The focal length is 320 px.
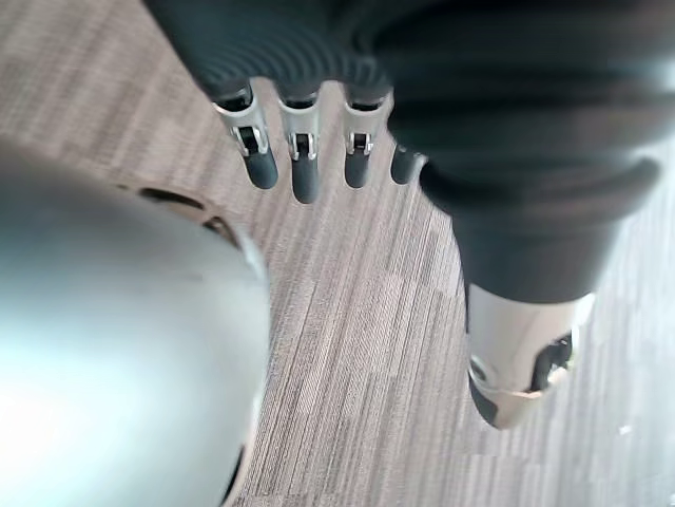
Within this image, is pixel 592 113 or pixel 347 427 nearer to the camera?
pixel 592 113

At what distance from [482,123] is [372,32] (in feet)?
0.101

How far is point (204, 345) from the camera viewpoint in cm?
12.1

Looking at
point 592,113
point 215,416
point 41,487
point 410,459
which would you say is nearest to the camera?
point 592,113

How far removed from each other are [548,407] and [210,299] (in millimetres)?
1206

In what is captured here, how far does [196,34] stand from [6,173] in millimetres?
64

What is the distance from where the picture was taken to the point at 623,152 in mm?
61

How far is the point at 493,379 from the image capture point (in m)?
0.119

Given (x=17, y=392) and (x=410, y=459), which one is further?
(x=410, y=459)

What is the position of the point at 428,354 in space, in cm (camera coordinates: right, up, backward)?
(20.5, -22.8, -78.9)

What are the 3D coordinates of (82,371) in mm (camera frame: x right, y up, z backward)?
(-71, -29, -85)

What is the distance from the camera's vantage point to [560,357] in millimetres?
80

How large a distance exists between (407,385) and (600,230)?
0.768 m

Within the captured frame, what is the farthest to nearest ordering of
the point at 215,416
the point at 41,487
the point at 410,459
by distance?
the point at 410,459 > the point at 215,416 > the point at 41,487

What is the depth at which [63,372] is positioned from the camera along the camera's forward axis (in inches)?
3.25

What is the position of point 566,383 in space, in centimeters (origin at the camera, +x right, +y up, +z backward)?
(73.8, -40.6, -106.2)

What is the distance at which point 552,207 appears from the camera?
1.95 inches

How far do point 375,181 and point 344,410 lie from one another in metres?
0.509

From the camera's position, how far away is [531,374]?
112 mm

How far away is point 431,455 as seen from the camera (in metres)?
0.775

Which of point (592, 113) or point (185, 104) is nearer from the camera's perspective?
point (592, 113)

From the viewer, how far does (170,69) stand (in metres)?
0.522

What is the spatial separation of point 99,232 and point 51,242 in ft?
0.039
